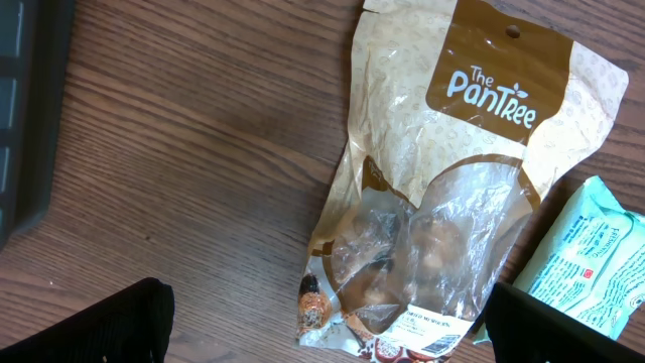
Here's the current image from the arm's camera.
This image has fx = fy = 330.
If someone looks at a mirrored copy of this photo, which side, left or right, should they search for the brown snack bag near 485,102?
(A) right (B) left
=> B
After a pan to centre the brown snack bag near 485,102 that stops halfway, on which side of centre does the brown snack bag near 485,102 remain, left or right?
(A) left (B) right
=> B
